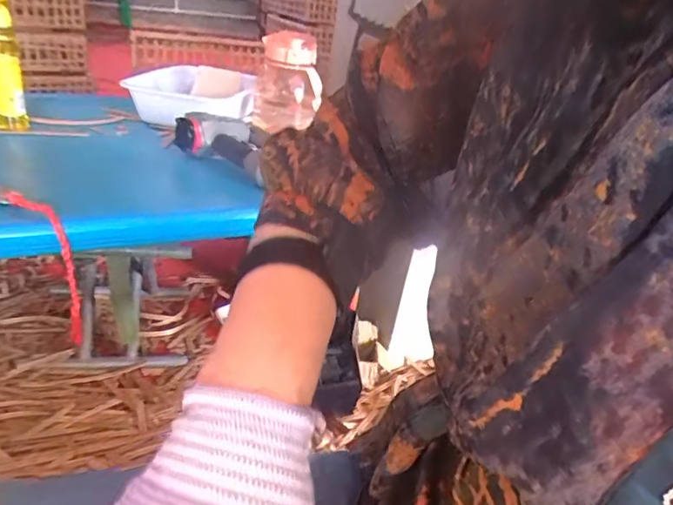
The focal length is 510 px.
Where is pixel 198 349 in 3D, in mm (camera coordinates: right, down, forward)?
(-313, 221, 1156)

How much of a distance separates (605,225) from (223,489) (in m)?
0.16

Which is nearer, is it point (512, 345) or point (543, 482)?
point (543, 482)

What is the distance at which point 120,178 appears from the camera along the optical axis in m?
0.87

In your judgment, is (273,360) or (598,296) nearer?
(598,296)

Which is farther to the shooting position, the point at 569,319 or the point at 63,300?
the point at 63,300

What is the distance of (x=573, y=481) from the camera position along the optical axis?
0.525ft

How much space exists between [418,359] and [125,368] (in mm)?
657

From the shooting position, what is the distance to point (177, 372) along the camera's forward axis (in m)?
1.08

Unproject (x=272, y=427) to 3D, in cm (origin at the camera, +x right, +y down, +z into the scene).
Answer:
(-2.6, 7.1, 20.6)

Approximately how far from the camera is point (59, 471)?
2.692ft

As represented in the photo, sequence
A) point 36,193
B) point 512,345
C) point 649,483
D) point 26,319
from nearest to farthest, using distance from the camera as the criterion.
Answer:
point 649,483 < point 512,345 < point 36,193 < point 26,319

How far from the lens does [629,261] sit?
152 mm

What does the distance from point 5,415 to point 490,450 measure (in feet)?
3.26

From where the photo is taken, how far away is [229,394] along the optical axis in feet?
0.70

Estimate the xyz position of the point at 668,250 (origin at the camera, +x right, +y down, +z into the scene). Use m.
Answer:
(0.096, -0.001, 0.148)

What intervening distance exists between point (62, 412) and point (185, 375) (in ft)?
0.77

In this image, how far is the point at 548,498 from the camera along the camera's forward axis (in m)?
0.17

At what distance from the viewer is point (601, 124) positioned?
17.6 cm

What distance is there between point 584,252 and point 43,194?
0.92m

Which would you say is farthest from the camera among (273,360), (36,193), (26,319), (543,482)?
(26,319)

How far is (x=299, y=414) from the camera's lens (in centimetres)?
21.3

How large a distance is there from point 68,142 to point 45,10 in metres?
1.44
